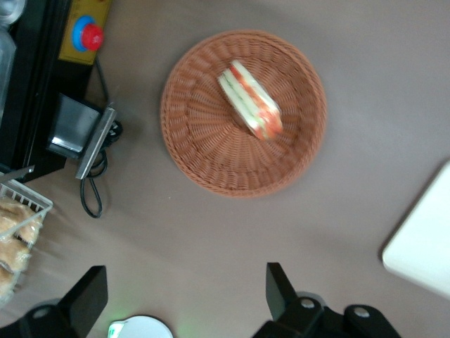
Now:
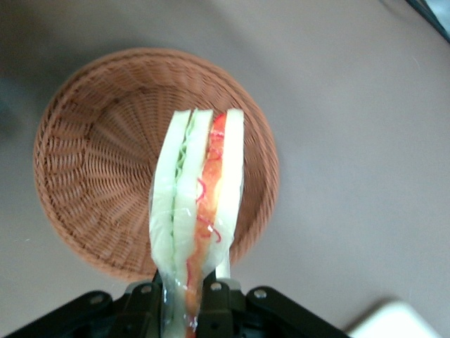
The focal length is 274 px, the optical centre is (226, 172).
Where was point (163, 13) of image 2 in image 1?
[207, 12]
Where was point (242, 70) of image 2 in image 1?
[272, 27]
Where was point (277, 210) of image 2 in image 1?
[331, 118]
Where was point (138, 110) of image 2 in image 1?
[213, 83]
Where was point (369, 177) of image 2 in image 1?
[396, 66]
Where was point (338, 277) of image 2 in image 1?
[398, 153]
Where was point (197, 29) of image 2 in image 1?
[233, 12]
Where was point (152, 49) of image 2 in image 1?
[212, 37]
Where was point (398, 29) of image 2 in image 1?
out of view
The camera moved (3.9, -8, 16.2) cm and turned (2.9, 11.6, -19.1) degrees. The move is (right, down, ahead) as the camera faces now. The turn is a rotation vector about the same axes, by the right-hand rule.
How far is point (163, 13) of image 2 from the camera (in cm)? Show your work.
In image 1: (207, 12)
Lens distortion: small
Without the rotation = (207, 12) rotated by (-2.9, -11.6, 19.1) degrees = (204, 21)
Shift in x = 204 − 163 = 41 px
Pixels from centre = 204 − 226 = -22 px
Depth = (focal length × move right − pixels from centre × move ahead) / shift = (274 × 3.9 − (-22) × 16.2) / 41 = (1068.6 − (-356.4)) / 41 = 1425 / 41 = 34.8 cm
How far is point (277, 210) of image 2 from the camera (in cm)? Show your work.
In image 1: (331, 118)
Lens distortion: small
Without the rotation = (331, 118) rotated by (-2.9, -11.6, 19.1) degrees = (280, 161)
Shift in y = 161 − 210 = -49 px
Pixels from centre = 161 − 172 = -11 px
Depth = (focal length × move down − pixels from centre × move ahead) / shift = (274 × (-8) − (-11) × 16.2) / (-49) = (-2192 − (-178.2)) / (-49) = -2013.8 / (-49) = 41.1 cm
